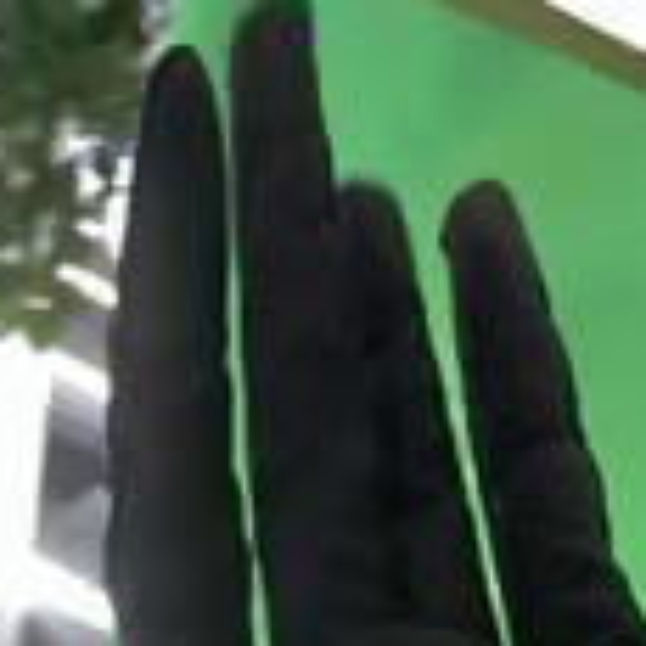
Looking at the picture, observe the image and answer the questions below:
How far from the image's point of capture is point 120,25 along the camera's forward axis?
281.7cm

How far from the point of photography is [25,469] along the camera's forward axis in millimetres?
3507

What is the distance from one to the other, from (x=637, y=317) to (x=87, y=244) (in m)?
2.530

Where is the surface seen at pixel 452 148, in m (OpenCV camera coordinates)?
(0.244, -0.184, 1.169)

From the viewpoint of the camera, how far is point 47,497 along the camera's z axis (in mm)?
3734

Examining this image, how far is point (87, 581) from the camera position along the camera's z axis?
147.54 inches

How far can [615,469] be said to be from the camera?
1093 millimetres

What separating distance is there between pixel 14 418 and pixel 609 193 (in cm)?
306.4

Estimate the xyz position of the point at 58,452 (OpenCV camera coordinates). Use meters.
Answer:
(-1.428, 0.398, 3.731)

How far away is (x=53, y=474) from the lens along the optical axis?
3738mm

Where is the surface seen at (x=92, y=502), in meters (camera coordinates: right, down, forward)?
(-1.279, 0.571, 3.814)

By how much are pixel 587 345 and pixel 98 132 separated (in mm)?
2357

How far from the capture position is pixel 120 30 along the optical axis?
2820 mm

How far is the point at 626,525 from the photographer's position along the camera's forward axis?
3.567 feet

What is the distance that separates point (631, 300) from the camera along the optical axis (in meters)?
1.082
